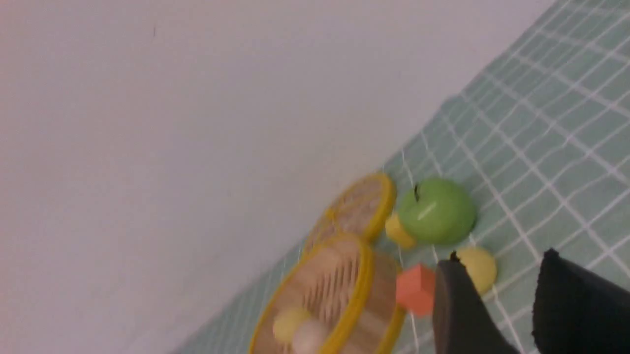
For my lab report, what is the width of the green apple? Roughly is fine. 8 centimetres
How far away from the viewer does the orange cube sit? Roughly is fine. 46 centimetres
